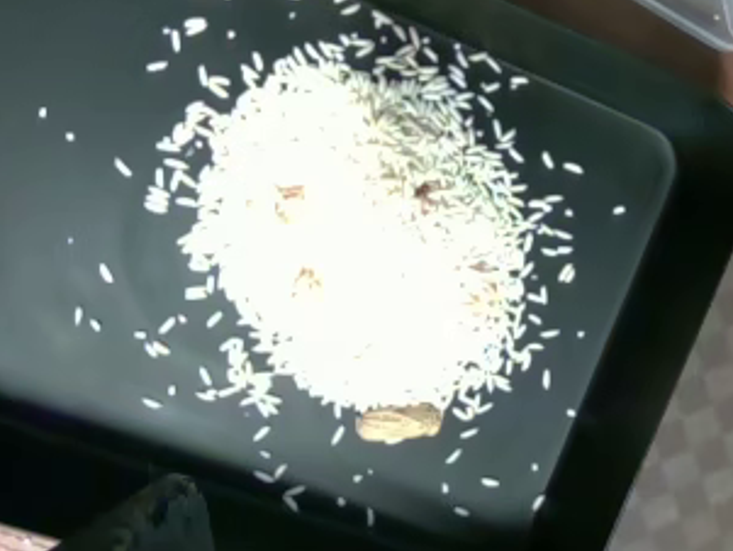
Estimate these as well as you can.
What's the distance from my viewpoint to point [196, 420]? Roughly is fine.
27 centimeters
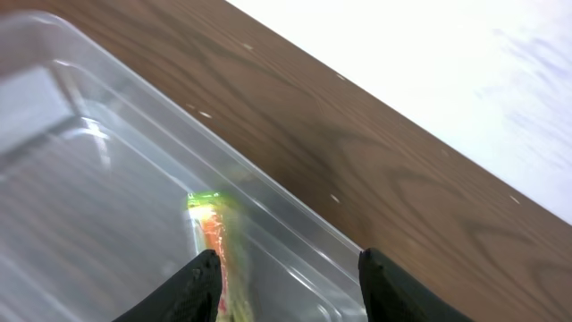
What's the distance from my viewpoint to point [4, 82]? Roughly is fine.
18 centimeters
